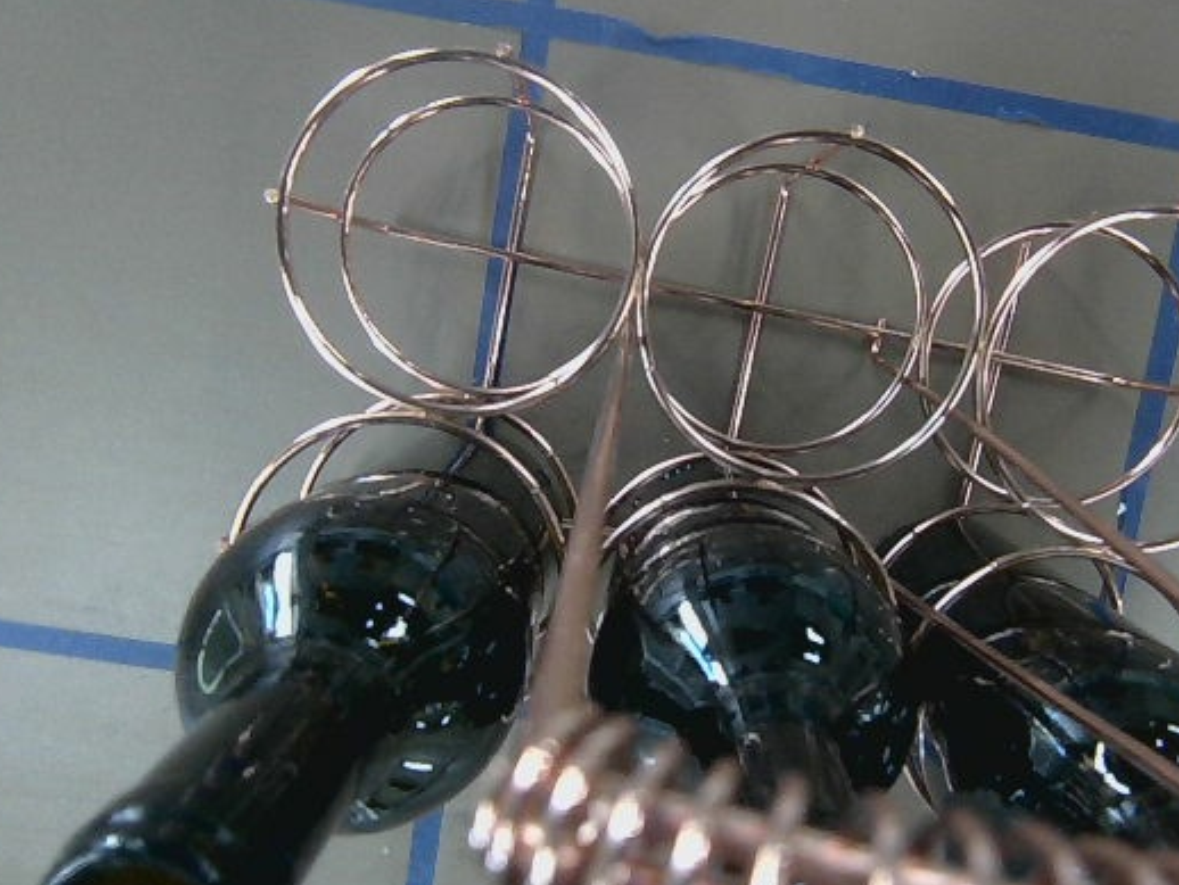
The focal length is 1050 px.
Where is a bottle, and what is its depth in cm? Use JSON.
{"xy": [358, 635], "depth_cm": 19.7}
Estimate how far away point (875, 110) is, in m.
0.360
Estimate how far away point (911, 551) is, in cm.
34.8
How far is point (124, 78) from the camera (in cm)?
34.8
